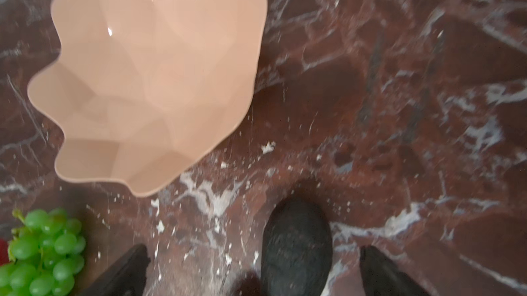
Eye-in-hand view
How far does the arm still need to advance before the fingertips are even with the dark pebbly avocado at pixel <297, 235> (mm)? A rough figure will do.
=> 54
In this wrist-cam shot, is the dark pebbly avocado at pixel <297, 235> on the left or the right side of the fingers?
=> right
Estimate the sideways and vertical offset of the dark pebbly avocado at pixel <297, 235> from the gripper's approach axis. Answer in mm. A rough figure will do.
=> right 37, down 57
